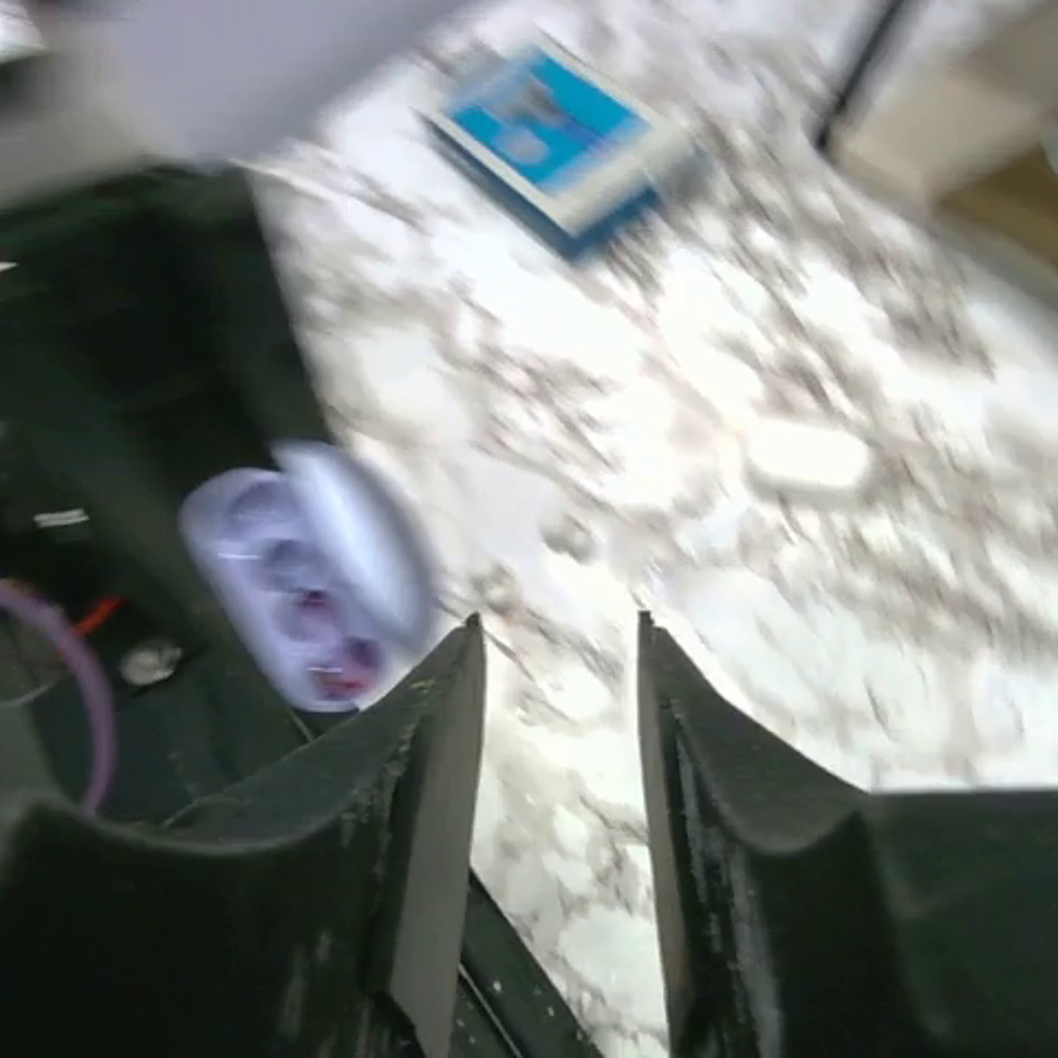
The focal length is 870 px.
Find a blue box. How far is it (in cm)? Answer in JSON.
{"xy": [554, 135], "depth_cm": 53.4}
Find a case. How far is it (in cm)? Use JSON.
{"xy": [307, 569], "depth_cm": 20.0}
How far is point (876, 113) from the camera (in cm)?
49.9
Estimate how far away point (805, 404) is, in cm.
44.8
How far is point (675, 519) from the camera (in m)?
0.439
